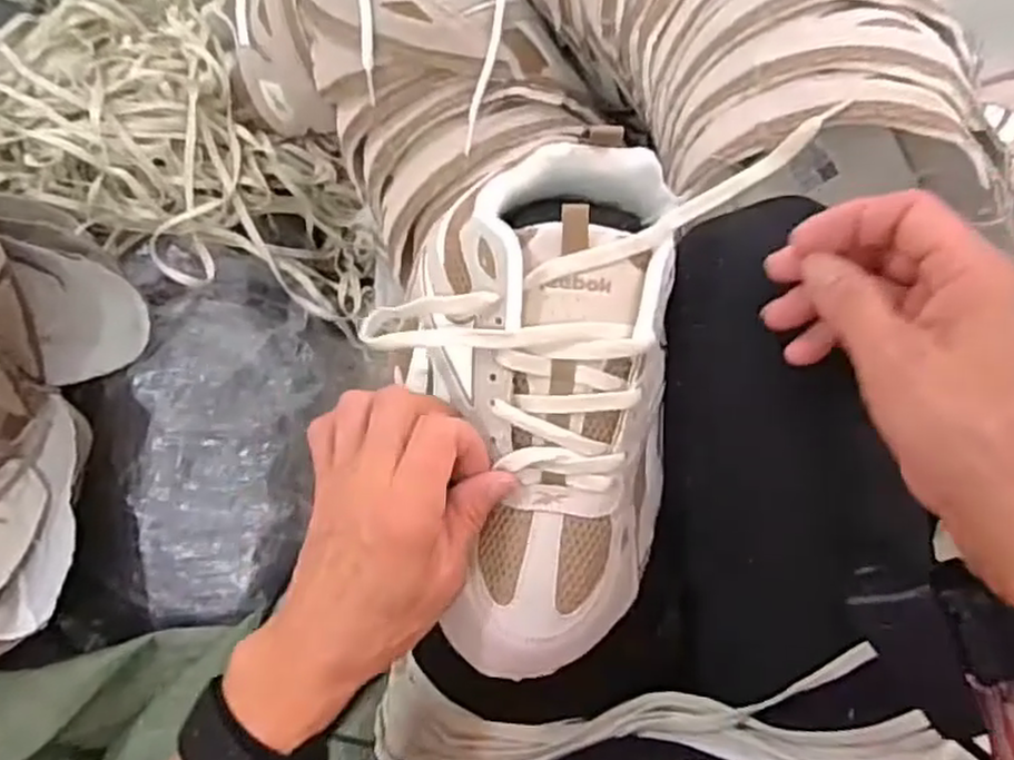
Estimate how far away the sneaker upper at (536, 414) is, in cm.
36.3
